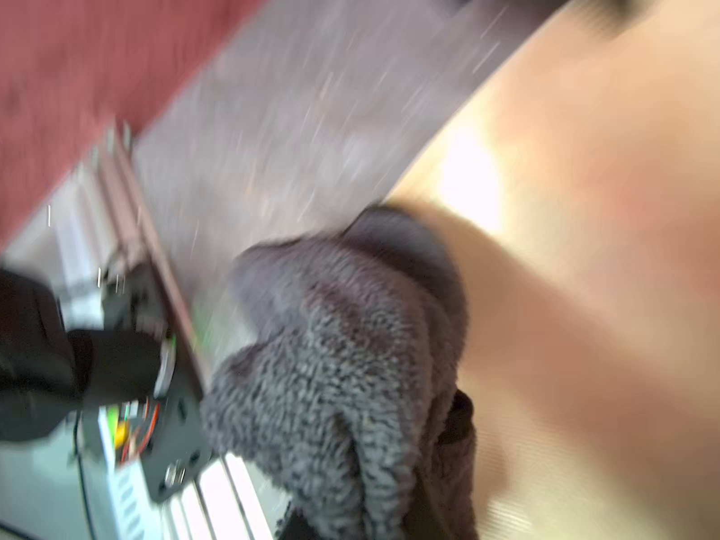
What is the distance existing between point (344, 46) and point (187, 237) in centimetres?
23.7

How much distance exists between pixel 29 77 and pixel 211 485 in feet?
1.442

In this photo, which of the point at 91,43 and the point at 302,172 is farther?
the point at 91,43

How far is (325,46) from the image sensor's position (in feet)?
0.993

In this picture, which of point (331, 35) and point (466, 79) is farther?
point (331, 35)

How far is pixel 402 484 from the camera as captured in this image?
0.060 metres

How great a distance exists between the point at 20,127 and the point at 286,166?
346 mm

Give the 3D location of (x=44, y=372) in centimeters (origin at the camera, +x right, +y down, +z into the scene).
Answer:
(-18.6, 5.7, 18.3)

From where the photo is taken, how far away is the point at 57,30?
32.0 centimetres

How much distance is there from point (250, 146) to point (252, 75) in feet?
0.285

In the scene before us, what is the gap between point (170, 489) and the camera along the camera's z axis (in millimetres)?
240

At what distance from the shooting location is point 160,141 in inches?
14.85

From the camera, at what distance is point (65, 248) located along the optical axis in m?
0.405

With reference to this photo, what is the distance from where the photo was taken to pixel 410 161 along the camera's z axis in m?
0.237

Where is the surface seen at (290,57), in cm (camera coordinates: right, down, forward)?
(-7.4, -20.9, 31.9)

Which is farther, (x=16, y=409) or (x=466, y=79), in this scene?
(x=466, y=79)

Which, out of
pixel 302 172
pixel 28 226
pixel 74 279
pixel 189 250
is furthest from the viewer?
pixel 28 226

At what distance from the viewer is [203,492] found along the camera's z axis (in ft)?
0.790

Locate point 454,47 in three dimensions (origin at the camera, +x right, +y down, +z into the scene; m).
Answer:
(0.078, -0.170, 0.245)

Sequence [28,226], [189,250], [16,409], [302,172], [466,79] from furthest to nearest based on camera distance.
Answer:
[28,226]
[189,250]
[302,172]
[466,79]
[16,409]

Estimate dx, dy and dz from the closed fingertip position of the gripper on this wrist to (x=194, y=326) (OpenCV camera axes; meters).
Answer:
(-0.157, 0.000, 0.191)

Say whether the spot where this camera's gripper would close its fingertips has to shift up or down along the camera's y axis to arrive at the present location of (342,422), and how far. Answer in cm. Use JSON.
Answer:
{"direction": "up", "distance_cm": 1.9}

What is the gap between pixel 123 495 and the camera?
0.265 meters

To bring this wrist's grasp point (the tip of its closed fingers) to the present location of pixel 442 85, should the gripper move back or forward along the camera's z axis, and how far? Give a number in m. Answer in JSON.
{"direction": "forward", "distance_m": 0.146}

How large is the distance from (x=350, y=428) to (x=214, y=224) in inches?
11.41

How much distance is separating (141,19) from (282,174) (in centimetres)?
25.4

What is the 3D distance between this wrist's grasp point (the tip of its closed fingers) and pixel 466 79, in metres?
0.248
